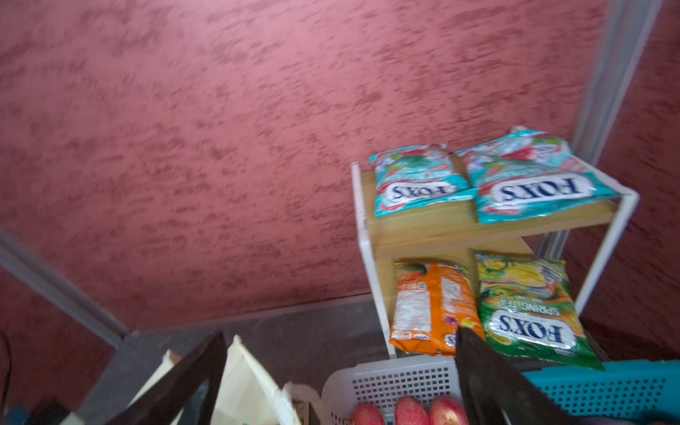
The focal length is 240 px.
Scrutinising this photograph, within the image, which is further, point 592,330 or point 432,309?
point 592,330

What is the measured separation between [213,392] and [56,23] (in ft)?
1.674

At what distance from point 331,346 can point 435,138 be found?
0.480m

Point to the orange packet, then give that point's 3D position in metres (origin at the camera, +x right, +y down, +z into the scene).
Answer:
(429, 302), at (0.141, 0.132, 0.386)

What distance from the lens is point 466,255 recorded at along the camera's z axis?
477mm

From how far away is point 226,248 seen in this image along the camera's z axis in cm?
56.9

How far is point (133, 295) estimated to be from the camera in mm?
663

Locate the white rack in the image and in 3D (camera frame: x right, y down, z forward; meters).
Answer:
(363, 236), at (0.029, 0.027, 0.296)

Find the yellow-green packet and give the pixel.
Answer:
(527,307)

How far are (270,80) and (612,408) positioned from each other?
69.9 cm

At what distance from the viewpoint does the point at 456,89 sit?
0.391 metres

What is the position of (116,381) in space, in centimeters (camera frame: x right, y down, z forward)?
(-57.2, 40.6, 62.5)

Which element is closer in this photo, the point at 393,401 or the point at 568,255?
the point at 393,401

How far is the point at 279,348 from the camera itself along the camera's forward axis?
1.963ft

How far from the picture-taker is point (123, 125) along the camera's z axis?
401mm

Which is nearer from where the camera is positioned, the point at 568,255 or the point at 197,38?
the point at 197,38

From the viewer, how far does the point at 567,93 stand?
15.83 inches

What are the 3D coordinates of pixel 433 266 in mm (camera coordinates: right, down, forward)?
(166, 89, 435)

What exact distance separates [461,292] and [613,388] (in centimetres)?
23.8

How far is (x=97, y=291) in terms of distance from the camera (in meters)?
0.652
